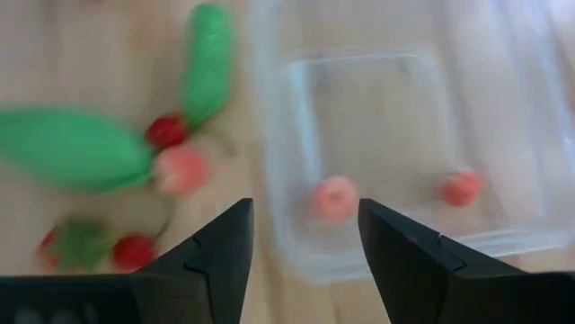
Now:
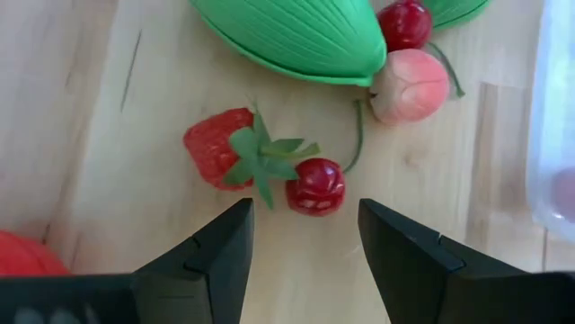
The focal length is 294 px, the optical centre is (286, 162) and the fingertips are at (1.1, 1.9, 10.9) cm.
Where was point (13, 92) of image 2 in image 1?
out of view
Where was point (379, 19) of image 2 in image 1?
[146, 133]
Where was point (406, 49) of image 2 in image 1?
[168, 148]
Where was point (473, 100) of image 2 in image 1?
[244, 155]
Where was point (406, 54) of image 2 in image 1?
[167, 152]
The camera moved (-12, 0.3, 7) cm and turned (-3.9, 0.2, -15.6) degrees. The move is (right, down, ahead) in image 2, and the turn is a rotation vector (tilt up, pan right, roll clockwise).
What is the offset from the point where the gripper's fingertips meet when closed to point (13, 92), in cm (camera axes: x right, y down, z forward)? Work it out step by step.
Same point in image 1: out of view, so can't triangulate
Depth by eye ≈ 11.8 cm
Right of the camera ≈ -11.1 cm
Down from the camera ≈ -2.9 cm
From the fingertips = (right, down, depth) - fingertips = (-11.1, -2.9, 11.8) - (1.1, 1.9, 10.9) = (-12.2, -4.8, 0.9) cm
Between the fingers? no
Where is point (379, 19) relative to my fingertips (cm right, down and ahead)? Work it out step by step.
Same point in image 1: (146, 133)
Lens distortion: small
Without the rotation = (146, 133) rotated by (3.9, -0.2, 15.6) degrees = (159, 75)
Parallax in x = 159 - 379 = -220 px
Pixels from centre = 159 - 286 = -127 px
Depth = (focal length · move right - pixels from centre · move ahead) / parallax = (294 · (-12) - (-127) · 7) / (-220) = (-3528 - (-889)) / (-220) = -2639 / (-220) = 12.0 cm
Right of the camera = (x - centre x) · depth / focal length = (379 - 286) · 12.0 / 294 = 3.8 cm
Down from the camera = (y - centre y) · depth / focal length = (19 - 162) · 12.0 / 294 = -5.8 cm
From the fingertips = (right, down, depth) - fingertips = (3.8, -5.8, 12.0) - (1.1, 1.9, 10.9) = (2.7, -7.7, 1.1) cm
Between the fingers? no
